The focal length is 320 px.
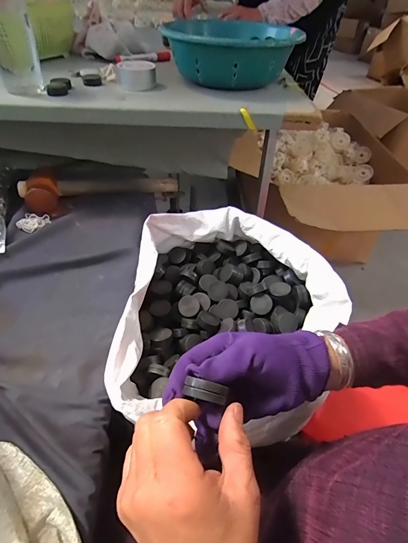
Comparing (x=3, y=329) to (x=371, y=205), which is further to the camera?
(x=371, y=205)

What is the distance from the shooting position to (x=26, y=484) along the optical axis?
0.962 feet

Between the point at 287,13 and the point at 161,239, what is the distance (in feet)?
3.714

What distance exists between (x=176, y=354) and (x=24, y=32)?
561 mm

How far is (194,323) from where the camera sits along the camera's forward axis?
0.472 meters

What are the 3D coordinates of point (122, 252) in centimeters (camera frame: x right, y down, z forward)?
(-13.6, -3.1, 52.8)

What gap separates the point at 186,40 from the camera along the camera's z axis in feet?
1.705

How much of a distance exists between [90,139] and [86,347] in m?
0.477

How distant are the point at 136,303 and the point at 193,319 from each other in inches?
3.81

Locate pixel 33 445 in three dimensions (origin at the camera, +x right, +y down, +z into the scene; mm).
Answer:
(-170, 174, 318)

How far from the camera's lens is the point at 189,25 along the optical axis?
0.645 m

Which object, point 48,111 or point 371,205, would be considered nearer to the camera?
point 48,111

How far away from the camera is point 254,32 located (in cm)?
65.9

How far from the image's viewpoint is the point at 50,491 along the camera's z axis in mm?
289

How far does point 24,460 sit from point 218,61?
621mm

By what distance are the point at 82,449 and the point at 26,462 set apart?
50 millimetres

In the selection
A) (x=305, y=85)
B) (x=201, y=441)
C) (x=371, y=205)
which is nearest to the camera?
(x=201, y=441)

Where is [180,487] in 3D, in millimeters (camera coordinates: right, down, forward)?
(-13, 121, 178)

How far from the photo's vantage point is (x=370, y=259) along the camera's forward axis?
1.236m

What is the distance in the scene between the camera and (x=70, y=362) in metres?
0.386

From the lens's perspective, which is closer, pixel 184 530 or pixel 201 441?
pixel 184 530

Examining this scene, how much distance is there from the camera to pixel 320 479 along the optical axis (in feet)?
0.763

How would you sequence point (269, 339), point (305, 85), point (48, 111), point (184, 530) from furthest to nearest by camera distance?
point (305, 85) > point (48, 111) > point (269, 339) > point (184, 530)
